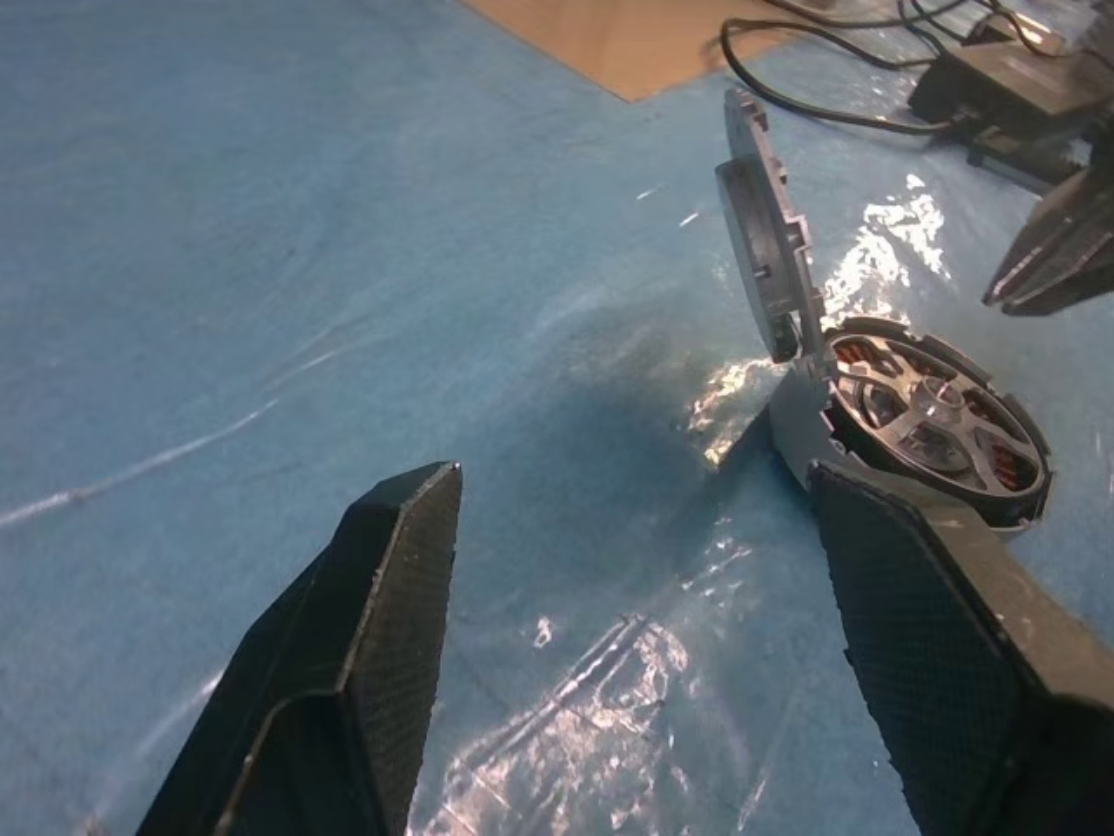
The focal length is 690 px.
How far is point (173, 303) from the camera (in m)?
0.219
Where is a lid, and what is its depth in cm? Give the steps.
Location: (771, 242)
Endpoints: (732, 92), (800, 353)
Size in the image = √((800 - 732)² + (353 - 92)²) = 270 px
Real size ≈ 7.1 cm
Depth = focal length · real size / size in the image = 690 · 7.1 / 270 = 18.1 cm
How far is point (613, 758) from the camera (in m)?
0.164
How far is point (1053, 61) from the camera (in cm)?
55.1
